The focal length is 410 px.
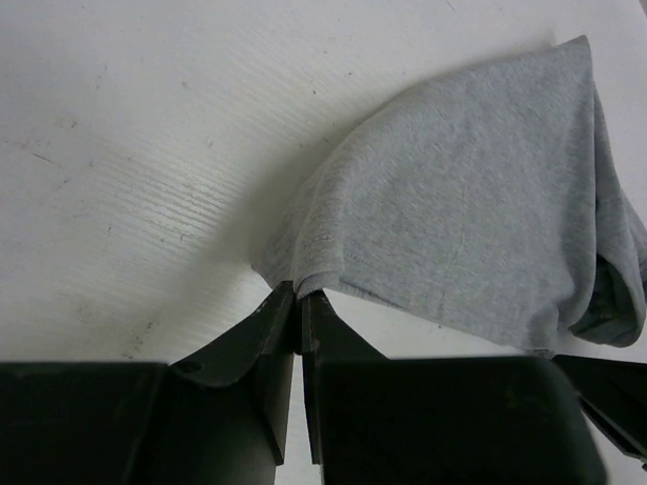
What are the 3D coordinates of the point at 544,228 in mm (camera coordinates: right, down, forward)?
(178, -11, 334)

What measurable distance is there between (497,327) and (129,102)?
0.272m

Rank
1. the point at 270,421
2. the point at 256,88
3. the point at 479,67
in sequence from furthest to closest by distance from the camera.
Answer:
the point at 479,67 → the point at 256,88 → the point at 270,421

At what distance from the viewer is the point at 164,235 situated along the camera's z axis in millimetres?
161

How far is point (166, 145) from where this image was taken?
0.163 m

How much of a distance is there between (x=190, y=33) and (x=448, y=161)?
17.1 centimetres

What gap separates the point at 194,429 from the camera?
0.121 ft

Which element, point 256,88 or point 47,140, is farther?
point 256,88

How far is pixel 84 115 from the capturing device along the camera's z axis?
14.5cm

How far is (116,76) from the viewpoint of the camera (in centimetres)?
15.2

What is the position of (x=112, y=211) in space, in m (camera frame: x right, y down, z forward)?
(-0.079, -0.011, 0.150)

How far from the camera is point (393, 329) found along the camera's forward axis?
0.779ft

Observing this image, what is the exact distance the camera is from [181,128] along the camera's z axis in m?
0.167

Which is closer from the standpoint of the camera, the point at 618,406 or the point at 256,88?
the point at 256,88

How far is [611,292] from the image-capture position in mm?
366

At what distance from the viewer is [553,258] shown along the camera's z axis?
34.1cm

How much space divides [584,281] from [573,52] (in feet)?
0.628

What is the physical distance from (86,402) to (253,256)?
154mm

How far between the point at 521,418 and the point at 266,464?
54 mm

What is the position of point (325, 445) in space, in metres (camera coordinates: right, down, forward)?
(0.000, 0.015, 0.030)

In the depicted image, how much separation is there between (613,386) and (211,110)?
1.072ft

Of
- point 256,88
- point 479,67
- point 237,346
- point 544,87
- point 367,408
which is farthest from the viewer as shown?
point 544,87

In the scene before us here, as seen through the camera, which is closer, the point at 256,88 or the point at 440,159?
the point at 256,88
